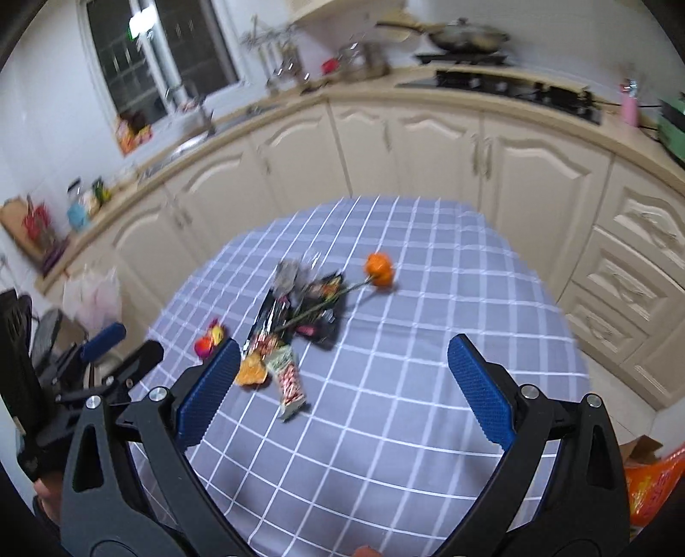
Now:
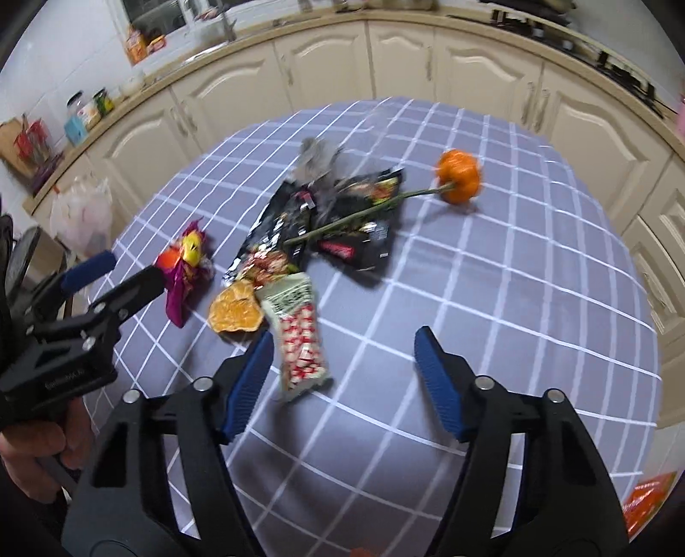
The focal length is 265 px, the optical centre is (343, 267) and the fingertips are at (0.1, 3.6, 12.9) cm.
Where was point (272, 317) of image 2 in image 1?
[273, 373]
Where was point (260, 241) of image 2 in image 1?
[260, 329]
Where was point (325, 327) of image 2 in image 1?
[303, 376]
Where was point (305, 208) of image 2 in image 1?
[284, 306]
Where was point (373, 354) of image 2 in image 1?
[331, 388]
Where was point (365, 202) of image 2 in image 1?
[320, 299]
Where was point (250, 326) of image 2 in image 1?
[260, 380]
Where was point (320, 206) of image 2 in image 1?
[294, 304]
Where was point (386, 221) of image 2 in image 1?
[332, 309]
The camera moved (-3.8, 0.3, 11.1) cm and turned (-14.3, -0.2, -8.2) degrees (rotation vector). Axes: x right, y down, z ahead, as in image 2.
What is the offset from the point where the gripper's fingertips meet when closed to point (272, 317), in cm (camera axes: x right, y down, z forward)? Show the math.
In image 1: (273, 373)
Lens distortion: too large to triangulate
Depth by eye ≈ 14.9 cm
Right of the camera = (x − centre x) × depth / focal length = (272 − 343) × 14.9 / 265 = -4.0 cm
Down from the camera = (y − centre y) × depth / focal length = (317 − 267) × 14.9 / 265 = 2.8 cm
From the fingertips = (right, down, depth) − fingertips = (-4.0, 2.8, 14.9) − (0.1, 3.6, 12.9) = (-4.1, -0.8, 2.0) cm
Between the fingers? no
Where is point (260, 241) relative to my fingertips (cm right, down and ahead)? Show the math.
In image 1: (260, 329)
Lens distortion: small
Without the rotation = (260, 329) rotated by (14.3, 0.2, 8.2) degrees = (260, 250)
Shift in y = 250 − 241 = 9 px, too small to triangulate
Depth by eye ≈ 17.6 cm
Right of the camera ≈ -5.8 cm
Down from the camera ≈ -1.8 cm
From the fingertips = (right, down, depth) − fingertips = (-5.8, -1.8, 17.6) − (0.1, 3.6, 12.9) = (-5.9, -5.4, 4.7) cm
Between the fingers? no
